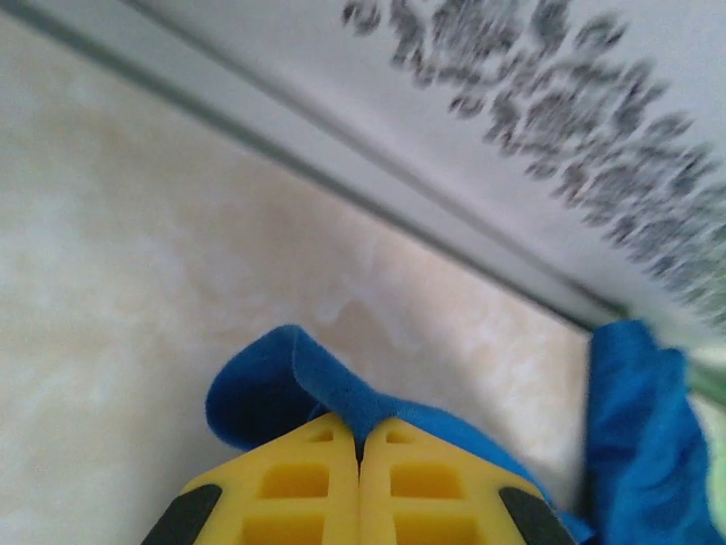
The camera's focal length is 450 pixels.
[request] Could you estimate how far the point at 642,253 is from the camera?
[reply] about 28.2 cm
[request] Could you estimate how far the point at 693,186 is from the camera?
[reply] about 21.0 cm
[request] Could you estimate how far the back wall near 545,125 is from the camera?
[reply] about 19.2 cm
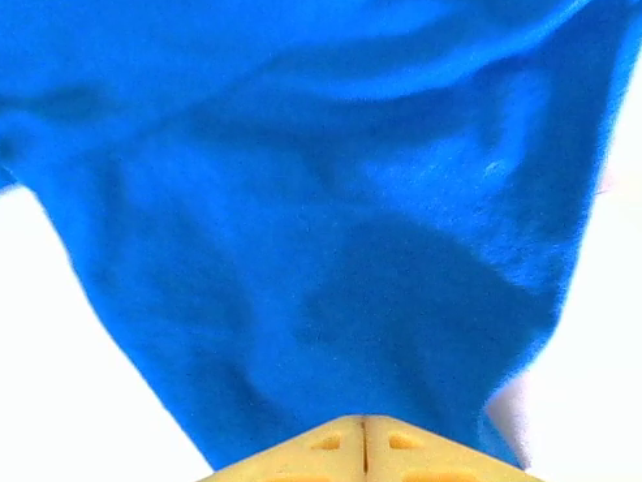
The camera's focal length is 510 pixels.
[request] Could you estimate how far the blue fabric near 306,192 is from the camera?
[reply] about 15.4 cm
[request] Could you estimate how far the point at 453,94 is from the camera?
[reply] about 14.0 cm
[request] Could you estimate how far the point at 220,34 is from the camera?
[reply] about 16.3 cm
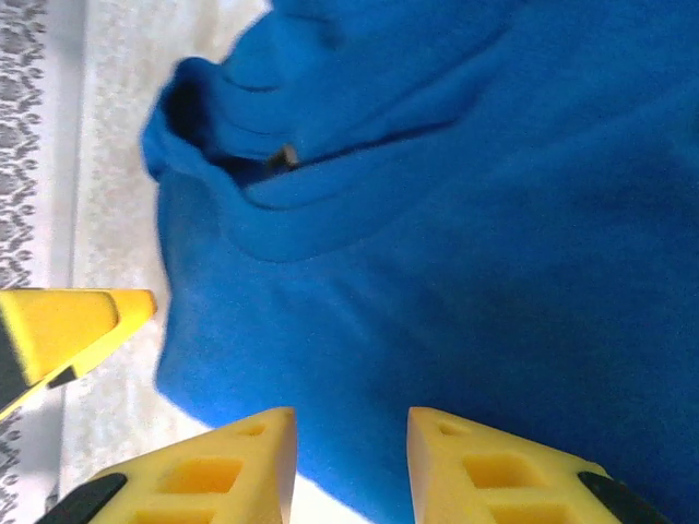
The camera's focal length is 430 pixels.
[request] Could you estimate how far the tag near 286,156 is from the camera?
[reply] about 14.7 cm
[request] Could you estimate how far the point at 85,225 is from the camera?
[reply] about 49.3 cm
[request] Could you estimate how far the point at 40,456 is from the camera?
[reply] about 58.2 cm
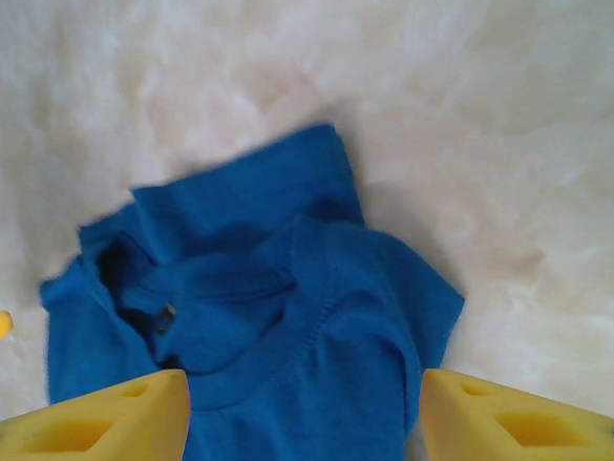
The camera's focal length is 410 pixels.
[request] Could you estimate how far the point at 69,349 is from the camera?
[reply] about 27.3 cm
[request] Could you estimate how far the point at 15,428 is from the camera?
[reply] about 6.5 cm
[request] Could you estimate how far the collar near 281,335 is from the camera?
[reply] about 16.7 cm
